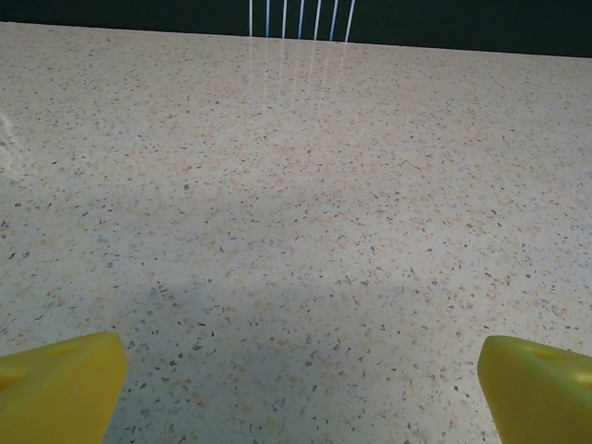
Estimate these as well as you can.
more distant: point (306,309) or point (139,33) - Point (139,33)
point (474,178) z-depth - 0.272 m
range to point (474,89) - 0.370 m
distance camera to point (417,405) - 0.162 m
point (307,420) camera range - 0.154 m
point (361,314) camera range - 0.190 m
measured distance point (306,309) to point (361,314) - 0.029 m
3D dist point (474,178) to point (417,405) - 0.179 m
